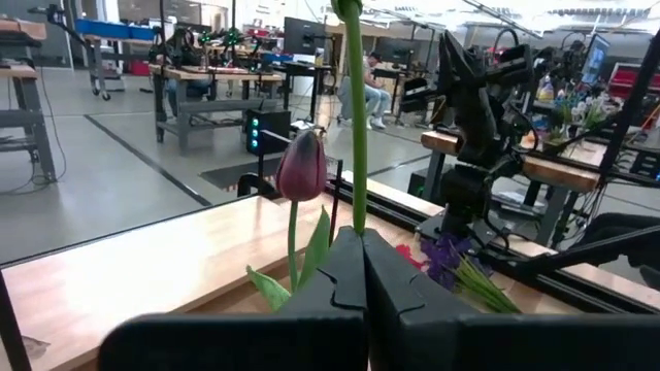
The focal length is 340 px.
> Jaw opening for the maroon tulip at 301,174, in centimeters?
3.1 cm
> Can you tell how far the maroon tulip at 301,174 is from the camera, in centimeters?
21.6 cm
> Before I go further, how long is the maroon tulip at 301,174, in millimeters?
45 mm
